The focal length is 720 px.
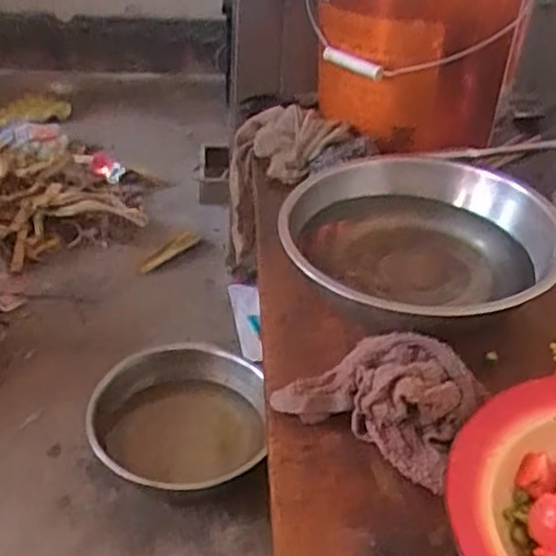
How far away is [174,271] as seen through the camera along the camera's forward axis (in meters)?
1.411

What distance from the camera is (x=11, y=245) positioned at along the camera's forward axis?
138.4 centimetres

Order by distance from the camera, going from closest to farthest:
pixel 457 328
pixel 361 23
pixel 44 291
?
pixel 457 328 → pixel 361 23 → pixel 44 291

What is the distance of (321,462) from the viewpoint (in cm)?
48.5

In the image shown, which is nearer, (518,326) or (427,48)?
(518,326)

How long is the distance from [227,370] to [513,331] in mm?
638

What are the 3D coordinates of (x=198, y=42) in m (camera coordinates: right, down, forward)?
(-0.159, -0.470, 1.428)

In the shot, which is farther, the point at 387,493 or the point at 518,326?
the point at 518,326

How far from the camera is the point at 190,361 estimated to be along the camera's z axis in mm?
1175

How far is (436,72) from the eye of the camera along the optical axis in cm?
67.4

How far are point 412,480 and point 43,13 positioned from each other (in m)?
1.368

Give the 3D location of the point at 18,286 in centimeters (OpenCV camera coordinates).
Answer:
(-48.2, 1.7, 133.8)

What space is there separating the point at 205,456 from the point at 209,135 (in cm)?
69.2

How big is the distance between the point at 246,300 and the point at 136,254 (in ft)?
0.795

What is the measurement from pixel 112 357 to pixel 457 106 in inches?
29.12

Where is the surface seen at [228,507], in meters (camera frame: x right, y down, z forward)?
(-0.074, 0.344, 1.082)

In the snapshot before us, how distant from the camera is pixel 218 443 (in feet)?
3.833

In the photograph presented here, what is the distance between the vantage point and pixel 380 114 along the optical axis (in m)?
0.710

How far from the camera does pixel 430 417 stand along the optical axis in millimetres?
476

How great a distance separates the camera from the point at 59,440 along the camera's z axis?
3.749 feet

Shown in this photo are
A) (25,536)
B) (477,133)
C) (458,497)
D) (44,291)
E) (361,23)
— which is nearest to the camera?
(458,497)

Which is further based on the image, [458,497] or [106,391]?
[106,391]

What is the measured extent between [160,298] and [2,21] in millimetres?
782
